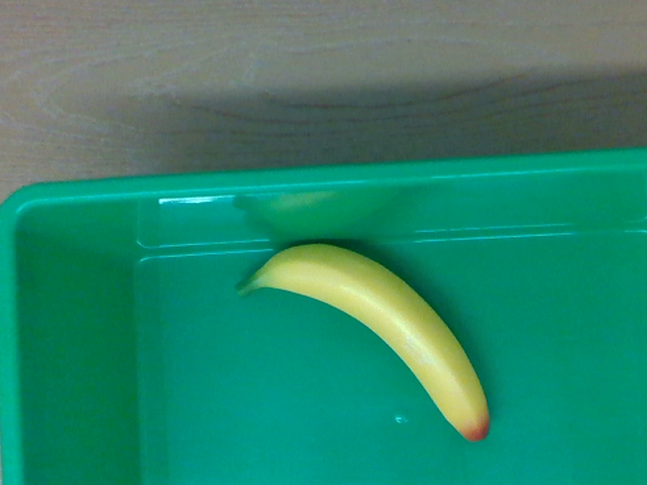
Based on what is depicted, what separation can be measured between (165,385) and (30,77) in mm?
226

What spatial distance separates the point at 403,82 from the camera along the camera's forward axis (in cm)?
54.1

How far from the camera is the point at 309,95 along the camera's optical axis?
1.792 ft

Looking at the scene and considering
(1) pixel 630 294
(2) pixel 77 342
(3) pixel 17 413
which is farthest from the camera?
(1) pixel 630 294

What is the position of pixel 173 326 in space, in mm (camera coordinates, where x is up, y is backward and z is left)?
(-56, -538, 99)

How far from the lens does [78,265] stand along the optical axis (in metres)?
0.475

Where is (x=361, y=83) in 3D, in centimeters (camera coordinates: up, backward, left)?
(10.6, -54.3, -2.6)

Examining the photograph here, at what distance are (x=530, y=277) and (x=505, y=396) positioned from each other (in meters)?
0.079

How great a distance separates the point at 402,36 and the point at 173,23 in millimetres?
154

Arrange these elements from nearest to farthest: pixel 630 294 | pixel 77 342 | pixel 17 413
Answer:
1. pixel 17 413
2. pixel 77 342
3. pixel 630 294

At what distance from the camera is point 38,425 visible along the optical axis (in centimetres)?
42.4

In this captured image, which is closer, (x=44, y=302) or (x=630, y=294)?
(x=44, y=302)

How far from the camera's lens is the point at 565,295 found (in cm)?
51.8

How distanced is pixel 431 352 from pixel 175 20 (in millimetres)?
280

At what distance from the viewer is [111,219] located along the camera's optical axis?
17.79 inches

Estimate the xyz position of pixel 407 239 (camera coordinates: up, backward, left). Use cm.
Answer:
(0.2, -53.0, -5.6)

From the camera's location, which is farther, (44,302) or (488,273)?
(488,273)

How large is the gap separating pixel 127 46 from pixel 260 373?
237 millimetres

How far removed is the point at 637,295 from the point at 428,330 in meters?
0.143

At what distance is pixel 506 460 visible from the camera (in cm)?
51.3

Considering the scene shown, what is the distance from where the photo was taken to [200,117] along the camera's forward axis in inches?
21.72

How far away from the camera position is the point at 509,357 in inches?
20.40

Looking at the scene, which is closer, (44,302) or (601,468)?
(44,302)
